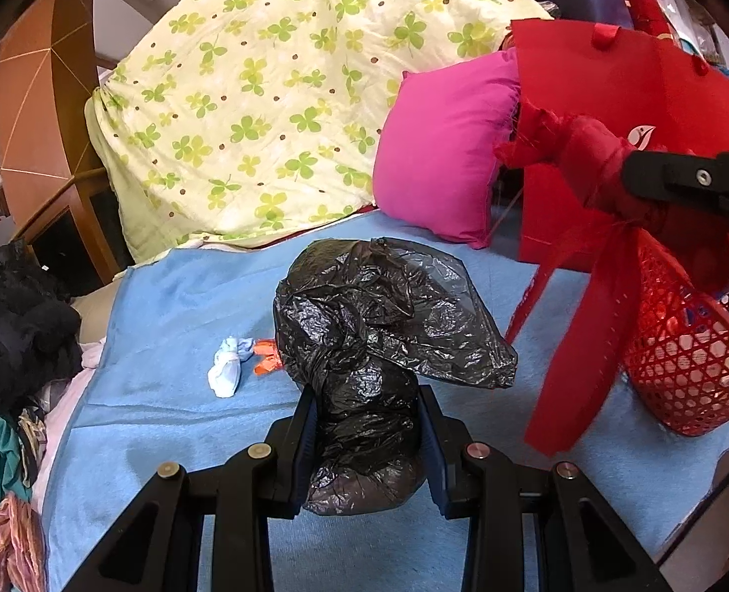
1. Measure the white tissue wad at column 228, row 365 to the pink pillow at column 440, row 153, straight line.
It comes to 17.6 in.
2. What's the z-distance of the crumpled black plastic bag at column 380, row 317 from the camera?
4.2 in, roughly.
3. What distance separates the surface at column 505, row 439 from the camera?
Estimated at 7.6 in.
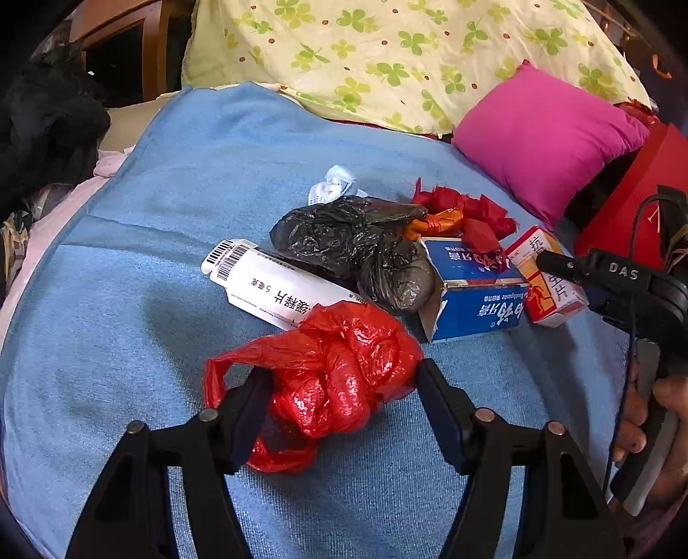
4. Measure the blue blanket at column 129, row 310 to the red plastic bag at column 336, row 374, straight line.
It comes to 6.4 in.
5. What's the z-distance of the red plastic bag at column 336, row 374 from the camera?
4.0 in, roughly.
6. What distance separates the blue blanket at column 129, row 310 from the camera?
Estimated at 5.8 in.
